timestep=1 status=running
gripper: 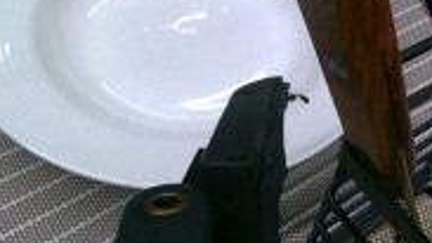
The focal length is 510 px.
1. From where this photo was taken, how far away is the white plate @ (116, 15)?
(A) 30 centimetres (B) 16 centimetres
A
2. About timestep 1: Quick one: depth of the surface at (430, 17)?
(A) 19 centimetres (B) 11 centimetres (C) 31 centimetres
C
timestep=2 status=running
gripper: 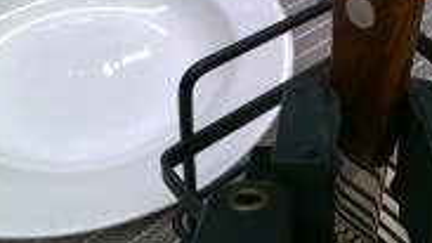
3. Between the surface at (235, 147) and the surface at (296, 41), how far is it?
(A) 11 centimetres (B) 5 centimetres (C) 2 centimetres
A
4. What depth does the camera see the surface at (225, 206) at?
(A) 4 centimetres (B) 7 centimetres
B
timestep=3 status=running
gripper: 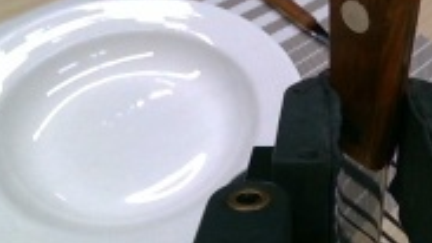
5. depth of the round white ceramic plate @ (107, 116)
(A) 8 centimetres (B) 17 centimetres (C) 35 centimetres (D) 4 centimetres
C
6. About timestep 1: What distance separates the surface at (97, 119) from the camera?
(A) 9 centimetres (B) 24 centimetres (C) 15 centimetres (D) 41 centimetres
B
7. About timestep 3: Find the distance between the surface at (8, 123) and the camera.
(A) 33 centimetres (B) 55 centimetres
A
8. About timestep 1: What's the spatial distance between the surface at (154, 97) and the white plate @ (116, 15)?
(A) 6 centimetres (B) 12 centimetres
A
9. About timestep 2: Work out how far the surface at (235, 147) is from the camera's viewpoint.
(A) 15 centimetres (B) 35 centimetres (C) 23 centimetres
C
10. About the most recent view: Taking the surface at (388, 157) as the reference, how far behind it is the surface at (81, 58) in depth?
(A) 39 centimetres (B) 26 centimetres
B
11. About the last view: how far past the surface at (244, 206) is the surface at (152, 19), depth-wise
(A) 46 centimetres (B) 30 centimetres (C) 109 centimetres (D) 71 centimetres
B
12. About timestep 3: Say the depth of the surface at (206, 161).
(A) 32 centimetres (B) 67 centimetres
A
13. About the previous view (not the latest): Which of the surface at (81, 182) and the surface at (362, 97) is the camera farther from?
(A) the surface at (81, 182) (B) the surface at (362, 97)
A
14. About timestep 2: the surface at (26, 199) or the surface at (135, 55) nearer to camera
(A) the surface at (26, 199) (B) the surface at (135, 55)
A
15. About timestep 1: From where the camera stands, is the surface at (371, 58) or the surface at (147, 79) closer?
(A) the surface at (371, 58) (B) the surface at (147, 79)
A
